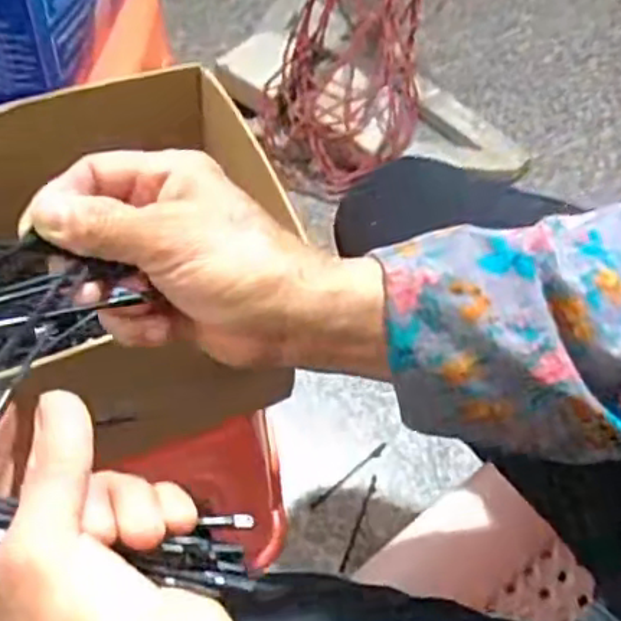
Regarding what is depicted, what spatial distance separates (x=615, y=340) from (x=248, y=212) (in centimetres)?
15.0

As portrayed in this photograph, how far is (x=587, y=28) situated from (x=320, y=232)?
0.580 m

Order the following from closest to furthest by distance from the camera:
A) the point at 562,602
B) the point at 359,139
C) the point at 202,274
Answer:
the point at 202,274 → the point at 562,602 → the point at 359,139

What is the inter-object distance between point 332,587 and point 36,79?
1.638 ft

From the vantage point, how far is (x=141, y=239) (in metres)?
0.298

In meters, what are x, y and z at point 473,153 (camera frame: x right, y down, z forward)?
(0.219, -0.215, 1.145)

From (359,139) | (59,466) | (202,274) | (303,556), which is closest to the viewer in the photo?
(59,466)

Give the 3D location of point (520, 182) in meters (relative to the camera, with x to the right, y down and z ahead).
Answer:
(0.285, -0.176, 1.157)

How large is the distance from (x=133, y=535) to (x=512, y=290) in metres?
0.172

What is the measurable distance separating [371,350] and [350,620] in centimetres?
15.0

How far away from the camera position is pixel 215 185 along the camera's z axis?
308 mm

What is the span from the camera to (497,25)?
1.297 metres

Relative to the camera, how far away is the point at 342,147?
1064mm

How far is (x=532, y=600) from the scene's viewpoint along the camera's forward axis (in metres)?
0.486

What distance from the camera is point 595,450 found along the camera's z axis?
34.3 centimetres

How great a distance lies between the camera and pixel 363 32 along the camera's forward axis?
101.2cm

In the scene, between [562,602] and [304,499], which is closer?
[562,602]

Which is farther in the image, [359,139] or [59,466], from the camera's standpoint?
[359,139]

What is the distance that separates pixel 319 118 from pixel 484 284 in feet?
2.522

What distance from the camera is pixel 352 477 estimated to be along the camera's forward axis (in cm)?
90.7

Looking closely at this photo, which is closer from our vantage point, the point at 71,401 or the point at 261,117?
the point at 71,401

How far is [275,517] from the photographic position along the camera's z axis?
85.1 centimetres

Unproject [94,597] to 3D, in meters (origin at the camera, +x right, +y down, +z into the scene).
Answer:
(-0.063, 0.083, 0.225)
